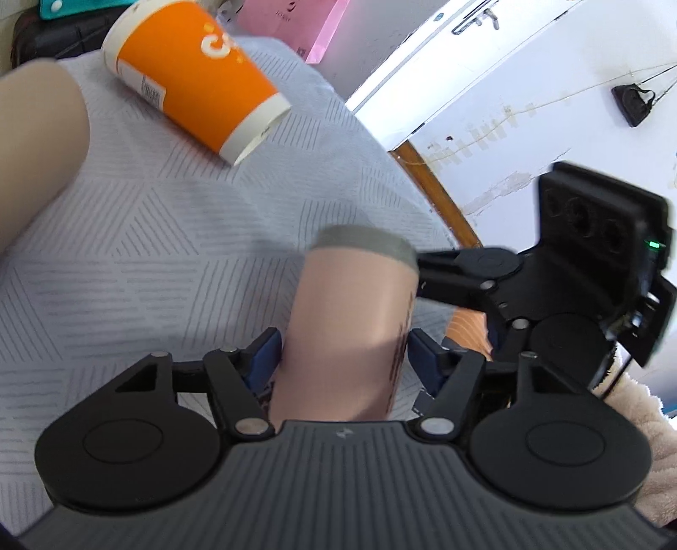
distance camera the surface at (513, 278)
165 mm.

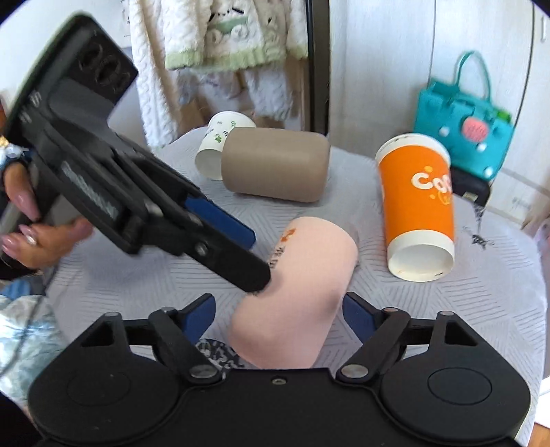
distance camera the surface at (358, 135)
890 mm.

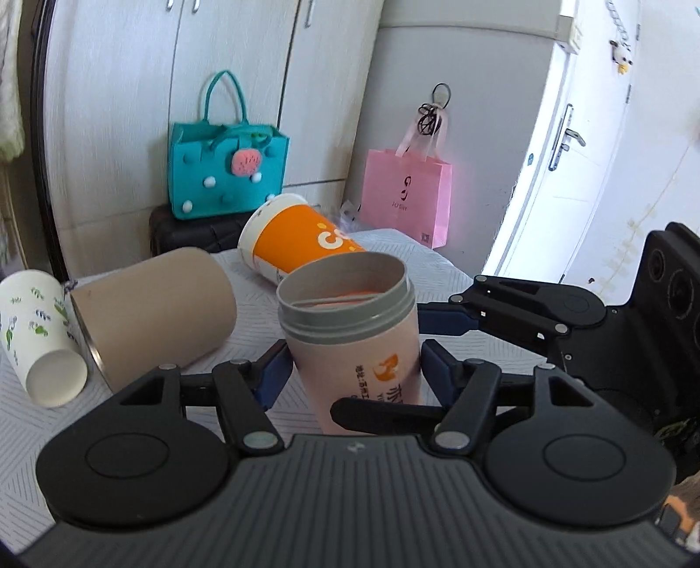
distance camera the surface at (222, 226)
744 mm.

